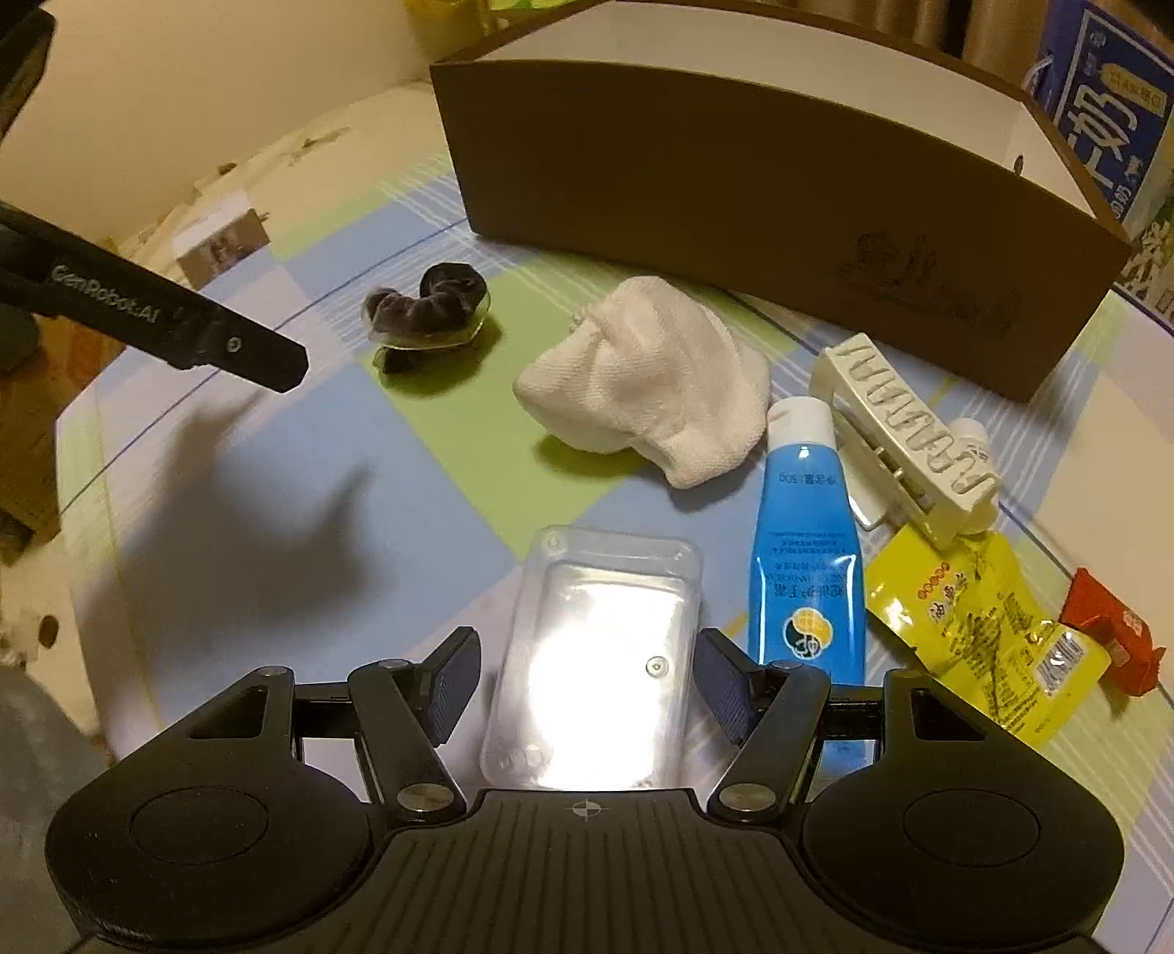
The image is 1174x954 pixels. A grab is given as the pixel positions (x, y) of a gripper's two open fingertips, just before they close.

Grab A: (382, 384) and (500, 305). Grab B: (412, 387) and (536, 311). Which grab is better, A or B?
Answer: A

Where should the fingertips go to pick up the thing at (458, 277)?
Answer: [[357, 366], [514, 309]]

